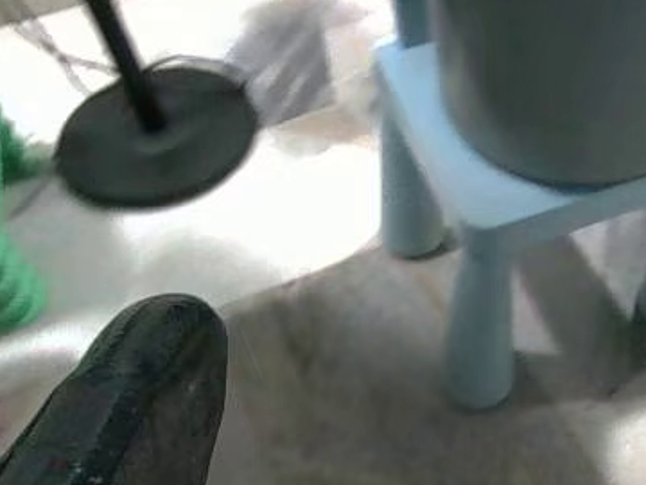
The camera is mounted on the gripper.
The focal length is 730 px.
> Is the spot at (49, 133) at a shallower depth than the spot at (309, 250)? (Y/N)
N
> How far back from the lens is the spot at (262, 317)? Roughly is fine.
About 37 inches
> checking depth order, the spot at (636, 191) or the spot at (253, 70) nearer the camera?
The spot at (636, 191)
> Distance from camera: which is greater, the spot at (246, 162) or the spot at (535, 412)?
The spot at (246, 162)
